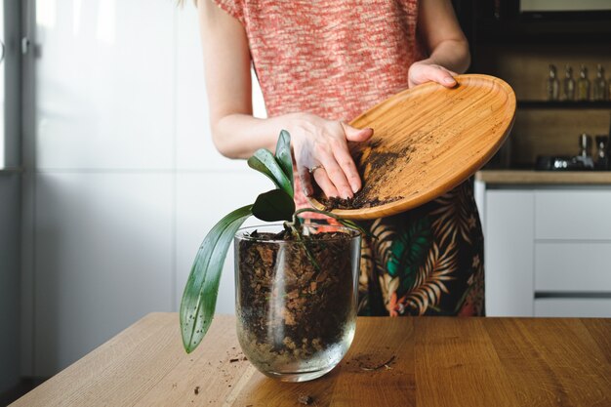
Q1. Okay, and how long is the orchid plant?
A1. 0.28 m

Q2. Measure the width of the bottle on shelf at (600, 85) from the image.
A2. 0.05 m

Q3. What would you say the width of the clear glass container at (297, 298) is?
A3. 0.14 m

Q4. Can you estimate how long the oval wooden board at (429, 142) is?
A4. 0.34 m

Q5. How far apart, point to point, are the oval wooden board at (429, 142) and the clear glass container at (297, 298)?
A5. 0.41 m

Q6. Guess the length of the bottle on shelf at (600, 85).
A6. 0.16 m

